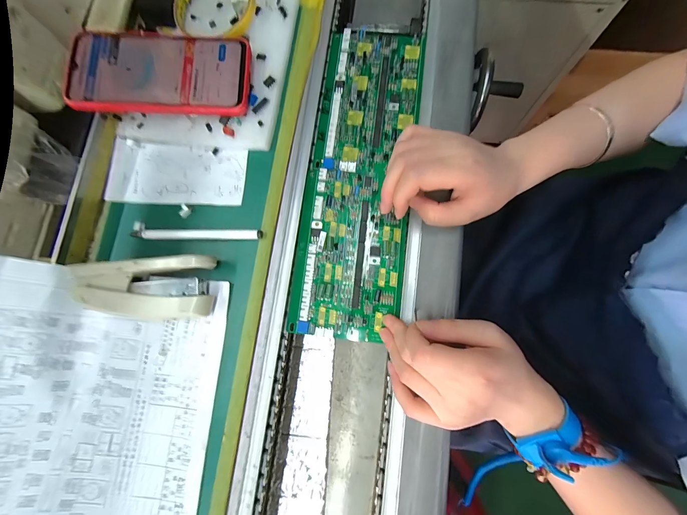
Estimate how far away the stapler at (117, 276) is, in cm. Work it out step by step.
Opposite edges: (70, 275), (217, 262)
Physical size parallel to the image plane: about 12.4 cm
Size in pixels = sqrt((217 - 70)^2 + (275 - 262)^2) = 148 px
Focal length: about 320 px
Distance = focal length * physical size / size in pixels = 320 * 12.4 / 148 = 26.8 cm
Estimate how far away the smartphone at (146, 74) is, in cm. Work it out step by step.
Opposite edges: (66, 70), (251, 76)
Physical size parallel to the image plane: about 17.1 cm
Size in pixels = sqrt((251 - 66)^2 + (76 - 70)^2) = 185 px
Distance = focal length * physical size / size in pixels = 320 * 17.1 / 185 = 29.6 cm
